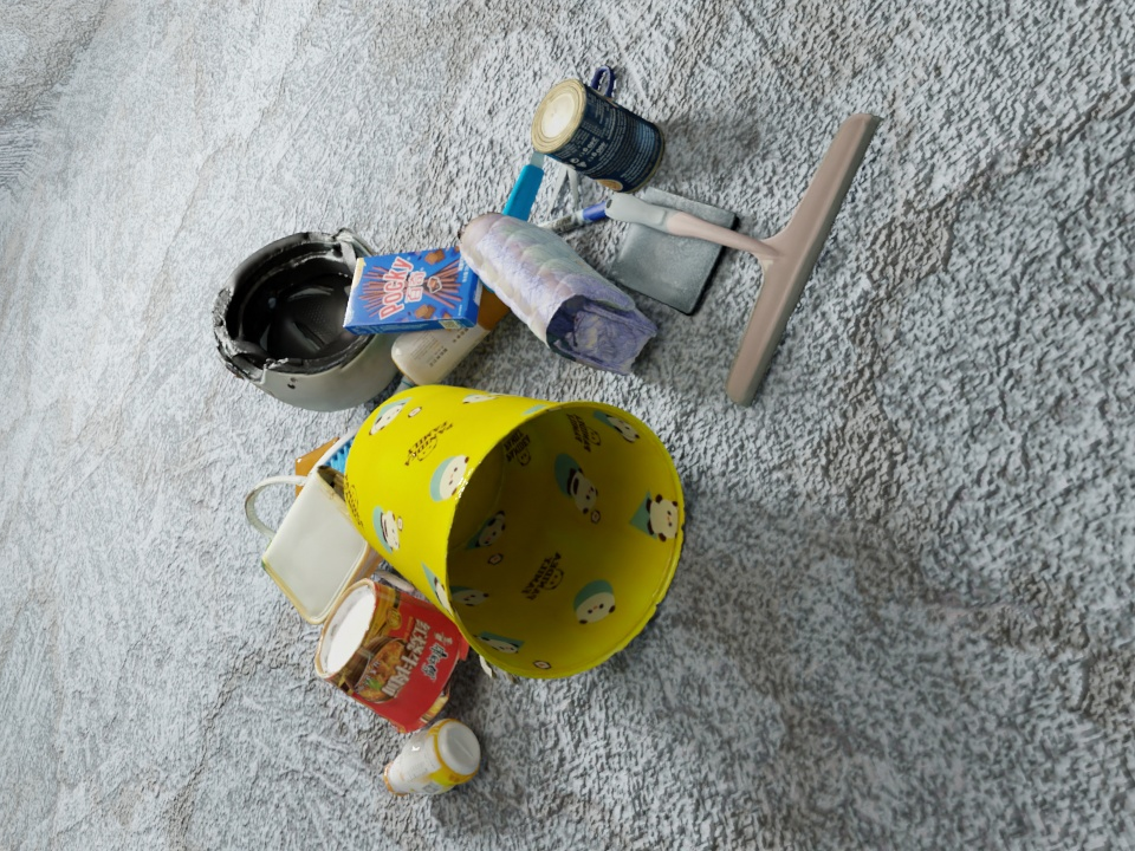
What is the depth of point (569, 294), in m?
0.988
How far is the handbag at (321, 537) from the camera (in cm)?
125.5
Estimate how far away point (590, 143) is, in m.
1.010
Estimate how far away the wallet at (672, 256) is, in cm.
100.0
